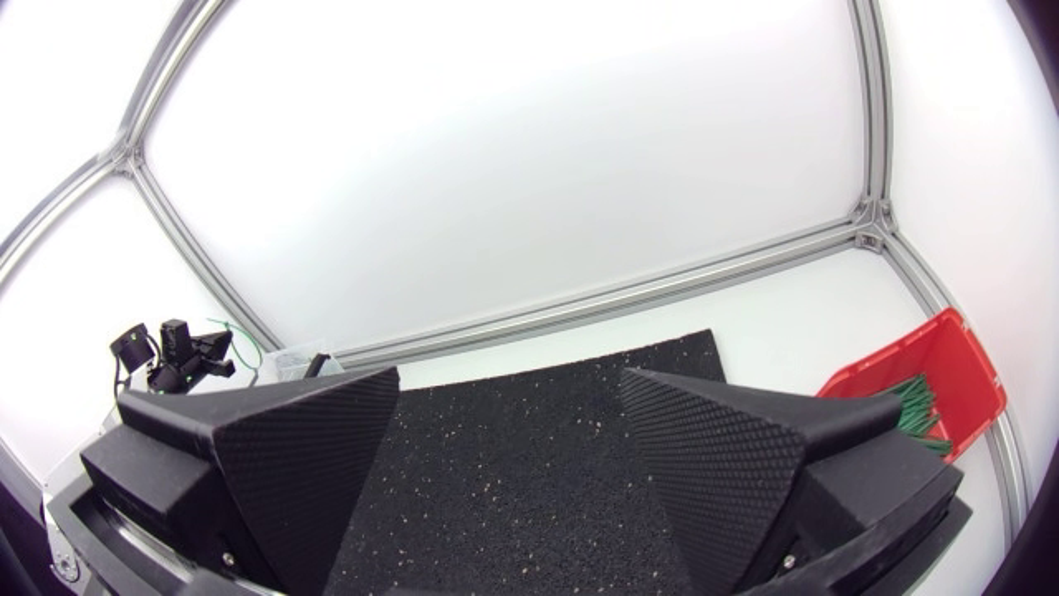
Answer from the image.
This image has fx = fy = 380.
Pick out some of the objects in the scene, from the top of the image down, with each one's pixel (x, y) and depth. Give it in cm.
1. clear plastic container: [287, 365]; 67.3 cm
2. black speckled rubber mat: [531, 482]; 42.3 cm

